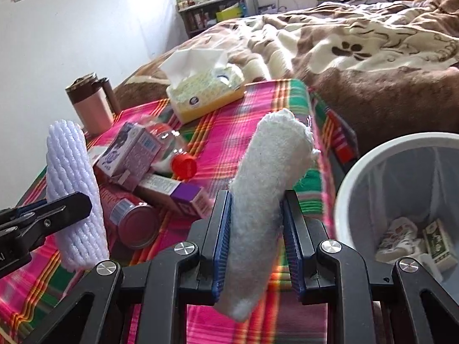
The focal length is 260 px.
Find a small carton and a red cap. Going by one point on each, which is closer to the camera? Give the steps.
Small carton: pixel (441, 245), depth ≈ 23.9 cm
Red cap: pixel (183, 165), depth ≈ 28.6 cm
Comparison: 23.9 < 28.6
Answer: small carton
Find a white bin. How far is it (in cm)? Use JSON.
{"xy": [443, 146], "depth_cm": 25.3}
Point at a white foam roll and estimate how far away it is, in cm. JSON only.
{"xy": [271, 192], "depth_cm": 10.8}
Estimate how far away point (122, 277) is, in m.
0.065
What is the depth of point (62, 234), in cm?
12.2
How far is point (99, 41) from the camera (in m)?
1.402
